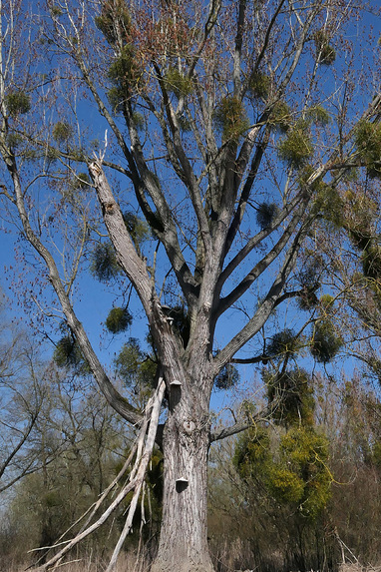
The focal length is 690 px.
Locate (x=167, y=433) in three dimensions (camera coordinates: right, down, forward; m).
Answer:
(-0.42, 2.69, 12.86)

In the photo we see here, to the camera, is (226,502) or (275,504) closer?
(275,504)

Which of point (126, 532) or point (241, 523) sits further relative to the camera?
point (241, 523)

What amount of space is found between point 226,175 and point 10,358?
13.2m

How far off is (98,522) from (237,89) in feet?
29.5

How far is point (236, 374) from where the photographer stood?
619 inches

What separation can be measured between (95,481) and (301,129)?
632 inches

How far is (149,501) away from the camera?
1362 cm

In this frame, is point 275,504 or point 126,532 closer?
point 126,532

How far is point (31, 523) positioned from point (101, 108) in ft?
56.6

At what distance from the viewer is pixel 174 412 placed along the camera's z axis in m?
12.9

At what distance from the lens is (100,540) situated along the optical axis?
784 inches

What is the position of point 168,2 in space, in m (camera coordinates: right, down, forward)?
(-0.47, -5.90, 14.01)

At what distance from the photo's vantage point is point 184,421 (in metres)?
12.7

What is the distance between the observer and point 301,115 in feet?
47.1

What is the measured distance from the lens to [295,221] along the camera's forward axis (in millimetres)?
14678

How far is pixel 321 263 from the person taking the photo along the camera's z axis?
16.2 meters

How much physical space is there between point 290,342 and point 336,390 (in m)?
2.65

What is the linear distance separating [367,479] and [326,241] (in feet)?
19.3

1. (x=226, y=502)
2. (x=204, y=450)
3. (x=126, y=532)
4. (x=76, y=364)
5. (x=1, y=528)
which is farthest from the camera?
(x=1, y=528)

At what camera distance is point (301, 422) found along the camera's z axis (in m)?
14.7

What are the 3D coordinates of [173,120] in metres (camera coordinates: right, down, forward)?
(-0.35, -3.32, 13.60)

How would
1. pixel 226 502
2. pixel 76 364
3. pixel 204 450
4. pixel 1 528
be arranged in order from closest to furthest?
pixel 204 450
pixel 76 364
pixel 226 502
pixel 1 528
